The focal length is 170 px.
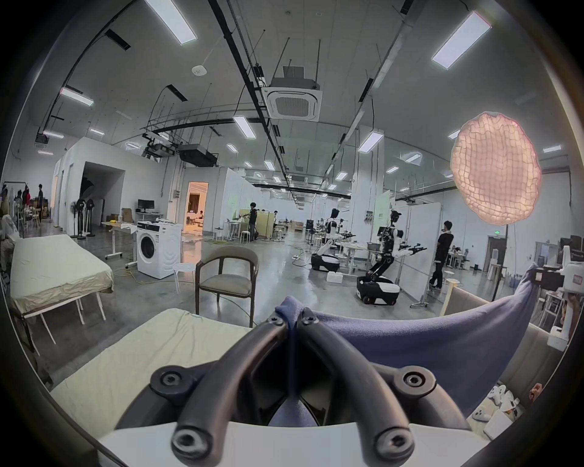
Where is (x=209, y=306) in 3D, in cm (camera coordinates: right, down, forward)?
(-100.0, 87.4, 180.8)

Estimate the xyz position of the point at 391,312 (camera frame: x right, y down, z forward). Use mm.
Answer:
(1495, 1190, 2162)

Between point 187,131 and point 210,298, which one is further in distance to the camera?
point 187,131

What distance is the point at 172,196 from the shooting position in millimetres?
6331

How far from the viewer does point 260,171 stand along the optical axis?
7960 millimetres

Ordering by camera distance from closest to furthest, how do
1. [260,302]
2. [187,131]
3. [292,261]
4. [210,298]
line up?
[210,298]
[260,302]
[292,261]
[187,131]

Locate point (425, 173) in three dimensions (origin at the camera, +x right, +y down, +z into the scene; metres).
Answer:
(6.706, -3.039, 6.678)

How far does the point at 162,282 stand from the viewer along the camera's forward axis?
205.3 cm

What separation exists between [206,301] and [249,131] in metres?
4.266

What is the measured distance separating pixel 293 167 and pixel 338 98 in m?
4.391

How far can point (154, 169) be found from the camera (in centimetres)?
555.3

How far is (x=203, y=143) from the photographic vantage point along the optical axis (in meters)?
6.075

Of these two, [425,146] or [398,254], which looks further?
[425,146]

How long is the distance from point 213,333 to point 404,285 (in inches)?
137.94

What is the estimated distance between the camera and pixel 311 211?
7.790 m

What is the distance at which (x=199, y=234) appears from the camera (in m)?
6.807

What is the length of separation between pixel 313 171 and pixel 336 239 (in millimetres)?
5205

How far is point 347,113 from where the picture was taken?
4933 mm

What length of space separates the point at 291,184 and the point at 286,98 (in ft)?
18.666

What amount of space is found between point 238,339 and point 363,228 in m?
5.787

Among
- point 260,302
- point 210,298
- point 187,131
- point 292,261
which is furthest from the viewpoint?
point 187,131

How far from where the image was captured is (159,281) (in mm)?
2071

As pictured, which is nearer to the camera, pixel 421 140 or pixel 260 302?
pixel 260 302
